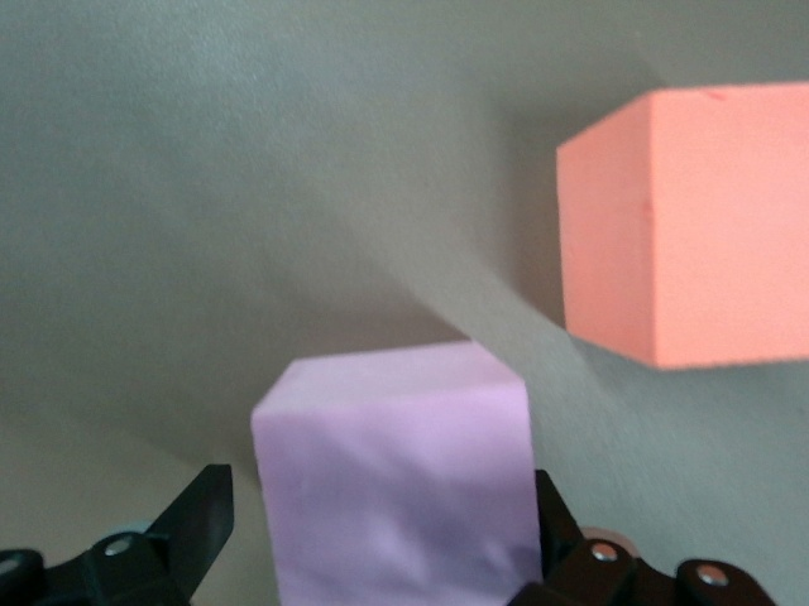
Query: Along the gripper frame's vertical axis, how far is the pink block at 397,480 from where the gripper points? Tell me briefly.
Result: Should be 1.1 inches up.
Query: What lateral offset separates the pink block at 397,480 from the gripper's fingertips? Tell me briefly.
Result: Probably 0.3 inches to the right.
